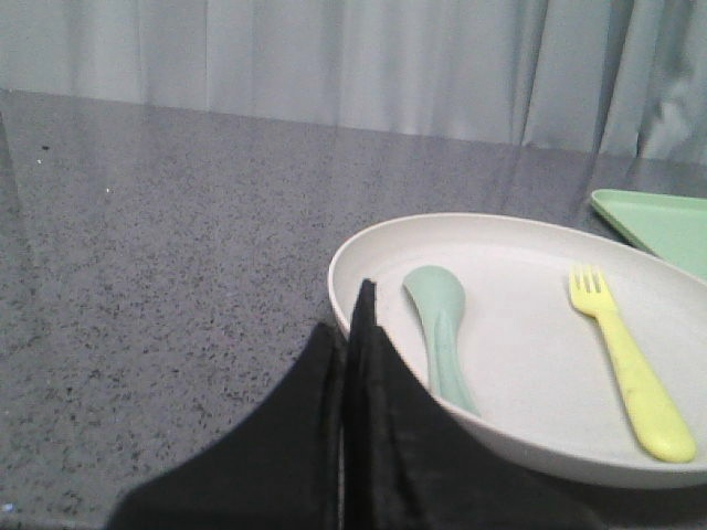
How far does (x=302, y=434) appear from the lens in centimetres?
7.4

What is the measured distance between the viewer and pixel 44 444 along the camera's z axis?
0.199m

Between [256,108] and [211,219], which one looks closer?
[211,219]

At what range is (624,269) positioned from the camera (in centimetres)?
35.2

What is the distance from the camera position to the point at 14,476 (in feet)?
0.609

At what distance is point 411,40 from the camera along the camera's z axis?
71.4 cm

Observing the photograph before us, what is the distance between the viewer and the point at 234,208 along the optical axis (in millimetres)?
434

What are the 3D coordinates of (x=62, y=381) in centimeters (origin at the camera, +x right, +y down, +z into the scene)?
(-12.4, 6.0, 23.1)

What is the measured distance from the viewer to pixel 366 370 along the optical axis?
0.100 meters

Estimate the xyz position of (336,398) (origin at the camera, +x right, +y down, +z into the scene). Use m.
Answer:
(-0.003, 0.030, 0.102)

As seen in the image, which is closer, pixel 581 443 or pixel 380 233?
pixel 581 443

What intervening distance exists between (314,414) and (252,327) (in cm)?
20.7

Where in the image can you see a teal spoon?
(442, 332)

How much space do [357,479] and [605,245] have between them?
1.058ft

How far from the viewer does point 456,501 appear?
6.1 cm

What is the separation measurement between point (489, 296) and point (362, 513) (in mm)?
268

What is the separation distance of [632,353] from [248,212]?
0.284m

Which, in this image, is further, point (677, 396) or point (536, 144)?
point (536, 144)
